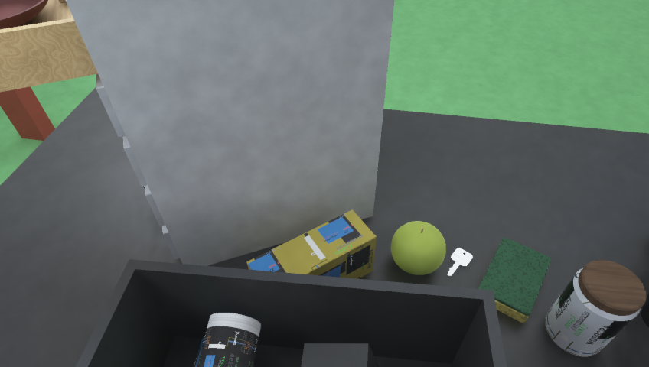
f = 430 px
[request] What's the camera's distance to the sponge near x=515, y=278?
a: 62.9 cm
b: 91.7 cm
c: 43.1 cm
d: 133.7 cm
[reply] a
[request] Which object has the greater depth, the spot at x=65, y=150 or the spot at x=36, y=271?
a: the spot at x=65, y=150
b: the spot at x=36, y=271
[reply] a
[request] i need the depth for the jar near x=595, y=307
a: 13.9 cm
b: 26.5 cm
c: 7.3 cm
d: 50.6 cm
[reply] d
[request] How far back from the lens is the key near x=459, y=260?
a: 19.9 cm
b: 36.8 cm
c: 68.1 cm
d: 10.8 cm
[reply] c
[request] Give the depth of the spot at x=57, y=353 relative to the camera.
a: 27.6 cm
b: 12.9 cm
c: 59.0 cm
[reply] c
